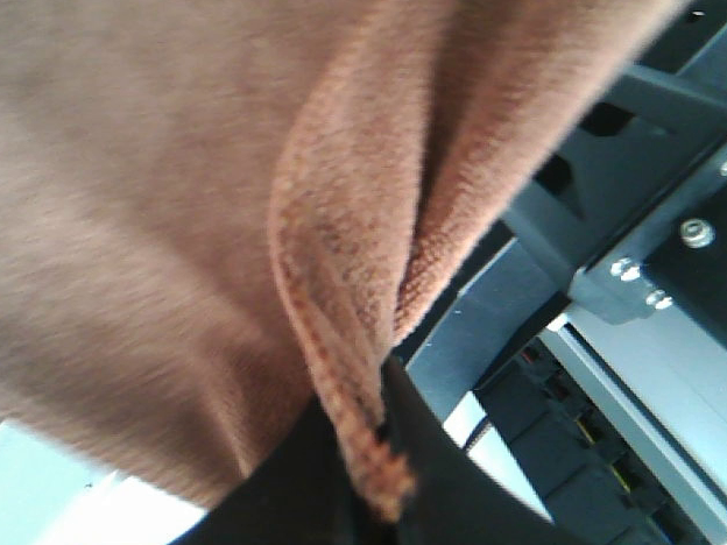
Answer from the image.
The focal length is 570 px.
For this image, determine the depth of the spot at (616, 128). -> 27 cm
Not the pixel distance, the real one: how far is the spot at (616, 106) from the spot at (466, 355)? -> 18 cm
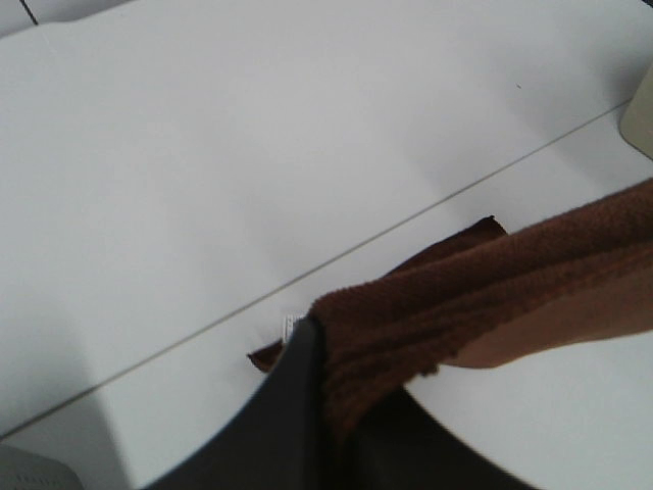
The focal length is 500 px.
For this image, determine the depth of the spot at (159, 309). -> 53 cm
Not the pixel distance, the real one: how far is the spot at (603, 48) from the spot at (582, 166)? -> 20 cm
